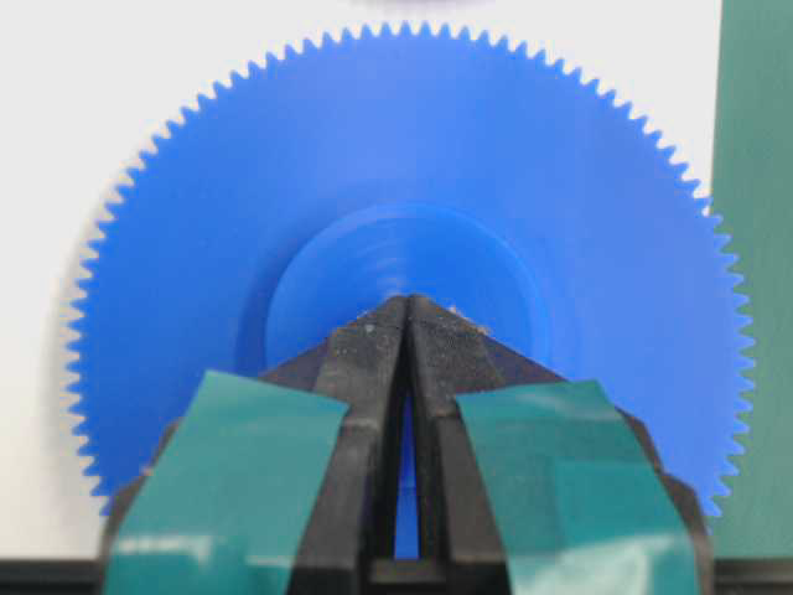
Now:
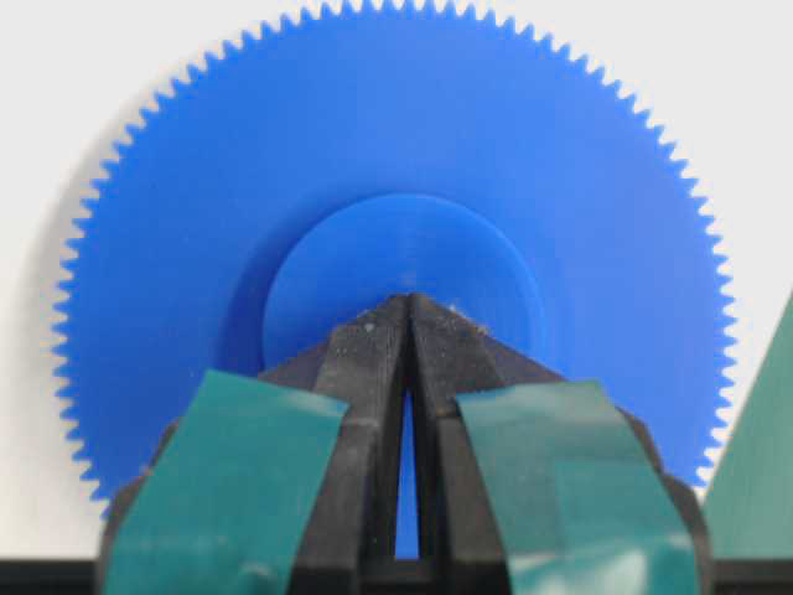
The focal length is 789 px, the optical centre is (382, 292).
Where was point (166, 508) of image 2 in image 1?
on the gripper
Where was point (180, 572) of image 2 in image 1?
on the gripper
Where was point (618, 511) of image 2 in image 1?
on the gripper
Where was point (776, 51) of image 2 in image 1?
out of view
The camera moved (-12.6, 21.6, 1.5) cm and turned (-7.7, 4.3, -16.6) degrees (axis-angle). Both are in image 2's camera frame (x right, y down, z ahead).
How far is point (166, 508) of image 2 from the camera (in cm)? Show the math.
In image 1: it moves with the camera, so can't triangulate
Depth ≈ 6.8 cm
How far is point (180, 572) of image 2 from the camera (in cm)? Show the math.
In image 1: it moves with the camera, so can't triangulate
Depth ≈ 6.2 cm
